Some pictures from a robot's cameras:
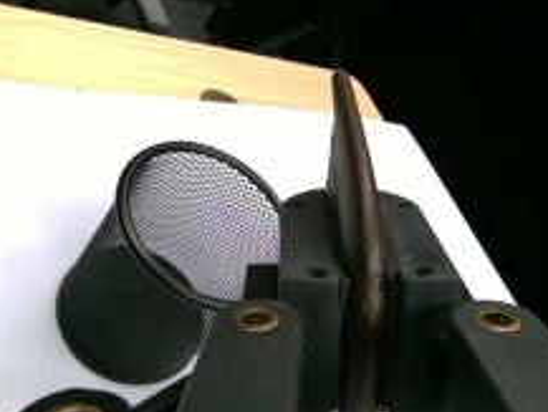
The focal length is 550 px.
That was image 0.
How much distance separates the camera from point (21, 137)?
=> About 34.2 centimeters
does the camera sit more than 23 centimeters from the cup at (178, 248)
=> Yes
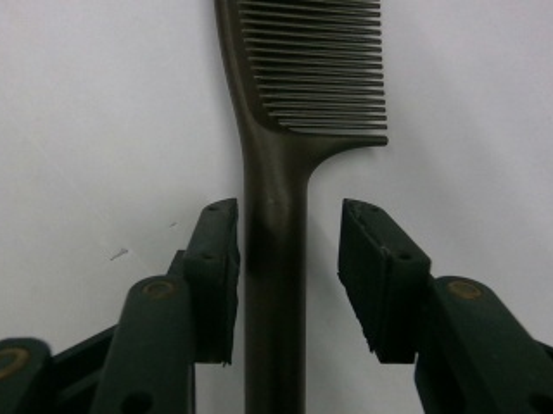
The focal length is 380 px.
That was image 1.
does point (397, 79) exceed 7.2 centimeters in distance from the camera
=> Yes
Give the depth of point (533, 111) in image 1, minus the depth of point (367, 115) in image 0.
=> -50.1 centimeters
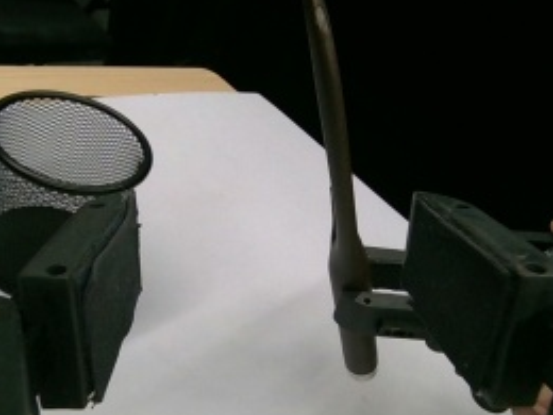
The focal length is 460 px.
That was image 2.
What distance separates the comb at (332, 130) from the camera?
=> About 15.2 centimeters
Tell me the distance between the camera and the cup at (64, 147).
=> About 28.4 centimeters
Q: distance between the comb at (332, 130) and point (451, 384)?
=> About 32.9 centimeters
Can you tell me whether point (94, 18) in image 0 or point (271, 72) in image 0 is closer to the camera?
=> Point (271, 72) in image 0
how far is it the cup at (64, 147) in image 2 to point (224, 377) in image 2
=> About 18.0 centimeters
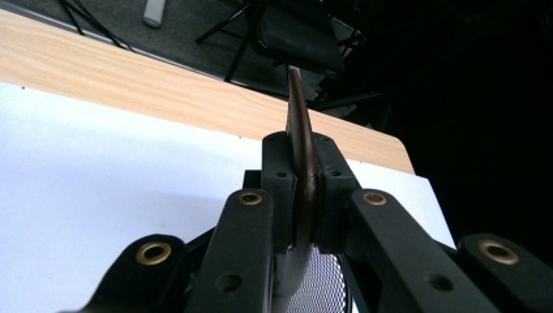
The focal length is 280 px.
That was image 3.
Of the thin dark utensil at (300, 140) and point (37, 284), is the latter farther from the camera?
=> Yes
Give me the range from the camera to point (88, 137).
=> About 24.3 centimeters
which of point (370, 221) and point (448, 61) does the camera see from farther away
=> Point (448, 61)
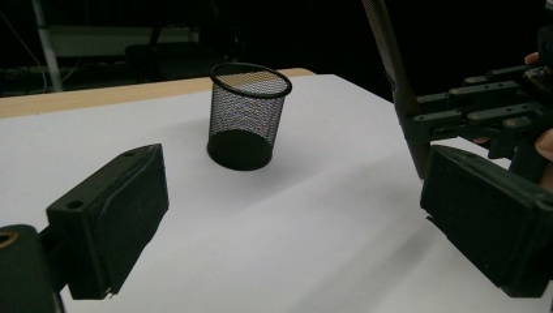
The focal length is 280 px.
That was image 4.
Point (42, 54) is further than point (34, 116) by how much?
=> About 112.8 centimeters
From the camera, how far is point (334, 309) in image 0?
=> About 8.2 centimeters
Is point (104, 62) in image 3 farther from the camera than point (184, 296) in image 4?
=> Yes
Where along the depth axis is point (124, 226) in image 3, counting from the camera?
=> About 22.7 centimeters
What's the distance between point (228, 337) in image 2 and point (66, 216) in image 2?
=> About 14.6 centimeters
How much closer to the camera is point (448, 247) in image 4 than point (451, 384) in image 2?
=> 9.8 centimeters
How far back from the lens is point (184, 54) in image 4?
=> About 123.2 centimeters
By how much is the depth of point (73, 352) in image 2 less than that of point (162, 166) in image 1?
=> 4.6 centimeters
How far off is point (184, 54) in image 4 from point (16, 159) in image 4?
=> About 106.7 centimeters
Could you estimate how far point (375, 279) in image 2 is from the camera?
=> About 22.7 centimeters
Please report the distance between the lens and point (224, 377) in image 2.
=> About 29.7 centimeters
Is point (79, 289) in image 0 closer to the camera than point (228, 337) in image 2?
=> Yes
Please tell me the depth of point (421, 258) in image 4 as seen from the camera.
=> About 27.9 centimeters
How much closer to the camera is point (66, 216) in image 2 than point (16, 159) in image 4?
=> 4.1 centimeters
